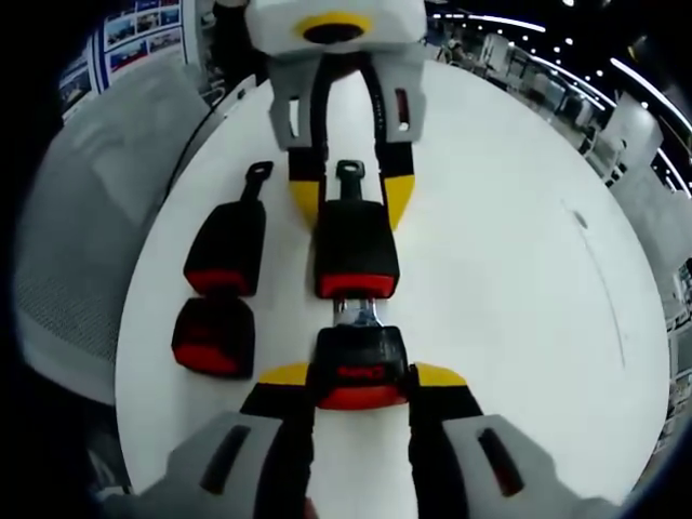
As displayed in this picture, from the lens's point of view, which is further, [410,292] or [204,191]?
[204,191]

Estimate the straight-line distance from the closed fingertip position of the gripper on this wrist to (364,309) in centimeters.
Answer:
3.7

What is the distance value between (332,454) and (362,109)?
44.1cm

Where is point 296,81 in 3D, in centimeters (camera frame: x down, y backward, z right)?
(-10.8, -10.0, -3.3)

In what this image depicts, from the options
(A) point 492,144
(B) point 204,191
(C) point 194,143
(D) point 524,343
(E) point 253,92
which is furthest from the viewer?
(E) point 253,92

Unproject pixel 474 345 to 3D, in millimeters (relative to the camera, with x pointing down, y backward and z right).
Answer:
(59, -143, 89)

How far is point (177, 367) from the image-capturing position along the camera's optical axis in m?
0.117

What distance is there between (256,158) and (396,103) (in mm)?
190

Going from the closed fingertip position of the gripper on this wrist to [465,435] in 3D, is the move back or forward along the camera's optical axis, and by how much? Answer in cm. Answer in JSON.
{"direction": "back", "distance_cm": 7.4}

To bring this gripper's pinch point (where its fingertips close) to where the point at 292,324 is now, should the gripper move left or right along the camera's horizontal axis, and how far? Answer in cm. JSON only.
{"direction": "left", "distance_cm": 4.4}

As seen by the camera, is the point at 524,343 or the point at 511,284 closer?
the point at 524,343

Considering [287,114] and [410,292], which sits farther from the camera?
[410,292]

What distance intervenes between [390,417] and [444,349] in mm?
59

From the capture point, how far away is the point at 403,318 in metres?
0.152

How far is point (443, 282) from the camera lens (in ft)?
0.550

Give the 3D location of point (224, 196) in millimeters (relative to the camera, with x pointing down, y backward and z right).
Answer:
(-70, -200, -131)

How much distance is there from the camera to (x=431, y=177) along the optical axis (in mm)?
234

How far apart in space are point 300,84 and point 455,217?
177 millimetres

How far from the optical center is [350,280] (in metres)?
0.136

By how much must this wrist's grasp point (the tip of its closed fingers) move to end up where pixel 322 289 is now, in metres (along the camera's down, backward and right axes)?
(-0.047, -0.016, -0.022)

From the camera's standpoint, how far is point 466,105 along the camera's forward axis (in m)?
0.431

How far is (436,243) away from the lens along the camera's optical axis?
0.610ft

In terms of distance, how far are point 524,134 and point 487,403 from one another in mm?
643

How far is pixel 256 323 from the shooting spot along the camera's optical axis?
5.58 inches

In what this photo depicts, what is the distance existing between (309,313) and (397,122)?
134 mm

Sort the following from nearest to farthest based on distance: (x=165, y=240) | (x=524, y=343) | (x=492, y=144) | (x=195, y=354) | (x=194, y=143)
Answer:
(x=195, y=354), (x=524, y=343), (x=165, y=240), (x=194, y=143), (x=492, y=144)

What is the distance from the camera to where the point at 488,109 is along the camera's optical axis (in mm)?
452
